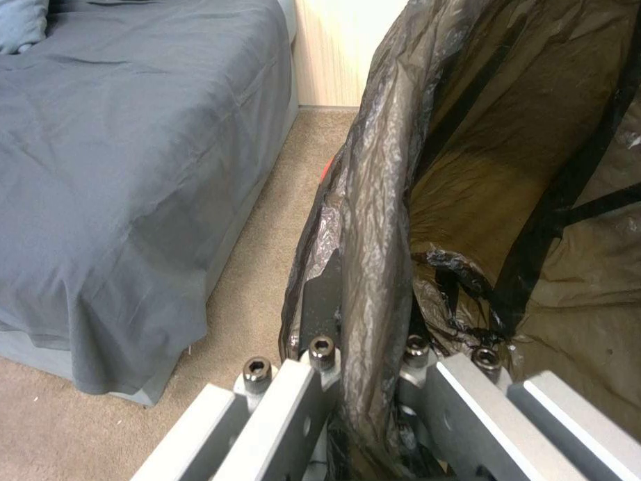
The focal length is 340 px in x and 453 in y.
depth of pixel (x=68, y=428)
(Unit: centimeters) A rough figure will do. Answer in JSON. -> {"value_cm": 58}
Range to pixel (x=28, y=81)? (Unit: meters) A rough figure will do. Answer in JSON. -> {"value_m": 0.61}
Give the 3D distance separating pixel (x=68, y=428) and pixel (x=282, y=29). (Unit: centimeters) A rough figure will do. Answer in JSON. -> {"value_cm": 73}
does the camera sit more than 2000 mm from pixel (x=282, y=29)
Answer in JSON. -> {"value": false}
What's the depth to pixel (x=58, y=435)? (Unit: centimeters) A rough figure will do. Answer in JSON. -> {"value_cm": 57}
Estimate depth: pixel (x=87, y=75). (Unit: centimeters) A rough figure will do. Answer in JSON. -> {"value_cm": 60}
